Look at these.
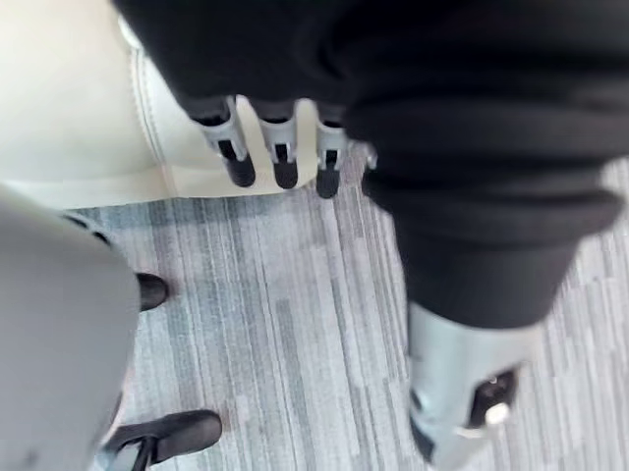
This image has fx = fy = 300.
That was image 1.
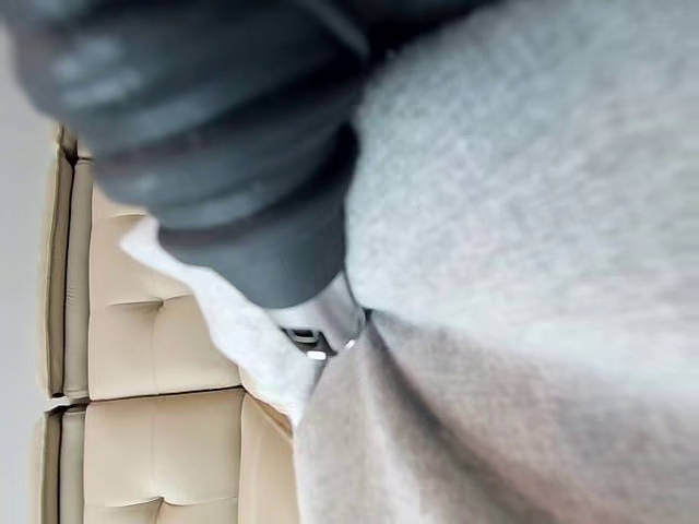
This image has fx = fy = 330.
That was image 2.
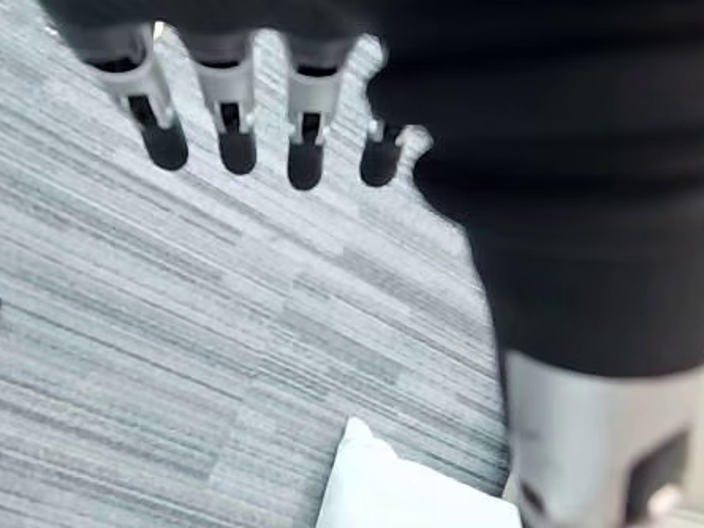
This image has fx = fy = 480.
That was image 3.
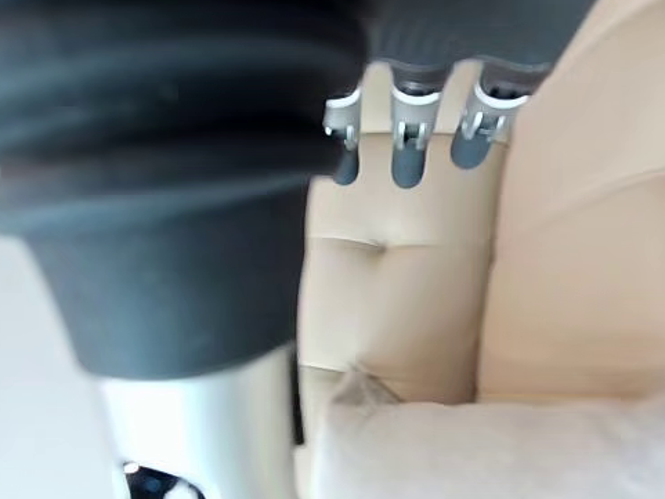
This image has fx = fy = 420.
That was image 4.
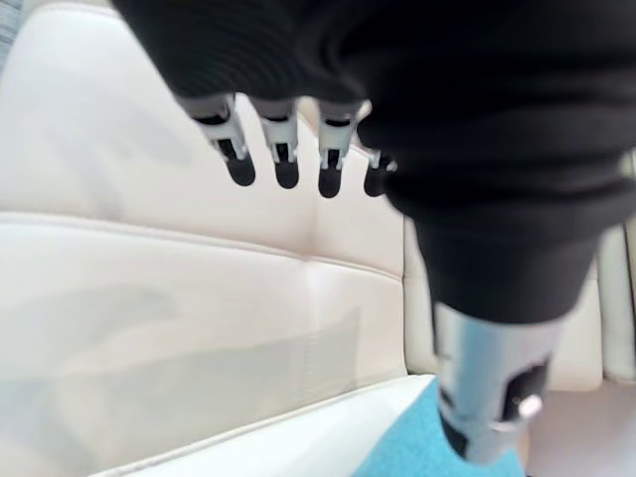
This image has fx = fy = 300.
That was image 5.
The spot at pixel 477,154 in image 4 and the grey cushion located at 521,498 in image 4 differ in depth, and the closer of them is the spot at pixel 477,154 in image 4.
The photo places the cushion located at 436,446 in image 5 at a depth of 283 mm.
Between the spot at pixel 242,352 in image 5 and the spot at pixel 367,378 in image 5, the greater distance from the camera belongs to the spot at pixel 367,378 in image 5.
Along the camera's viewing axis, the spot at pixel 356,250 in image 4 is 656 mm out.
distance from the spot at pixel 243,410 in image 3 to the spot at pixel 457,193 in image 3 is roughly 544 mm
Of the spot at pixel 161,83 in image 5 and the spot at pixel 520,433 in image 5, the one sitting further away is the spot at pixel 161,83 in image 5.
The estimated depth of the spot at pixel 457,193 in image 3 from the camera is 62 mm.
